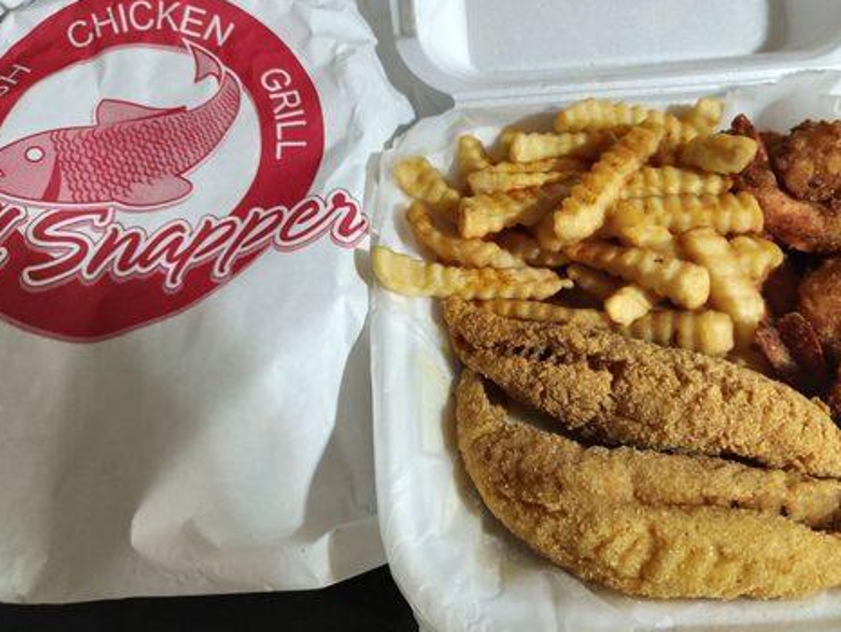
Input: Could a parallel gripper set to 3 centimeters close around the french fry at (461, 278)?
Output: Yes
Input: How long is the french fry at (461, 278), measured along its longest visible side? Use cm. Roughly is fine. Number only.
Output: 8
Input: Compare the breaded fish fillet at (659, 511) with the fried shrimp at (823, 185): which one is closer to the camera?
Output: breaded fish fillet
Input: Please tell me the depth of the french fry at (461, 278) as seen from the camera. Use cm. Roughly is fine. Number only.
Output: 45
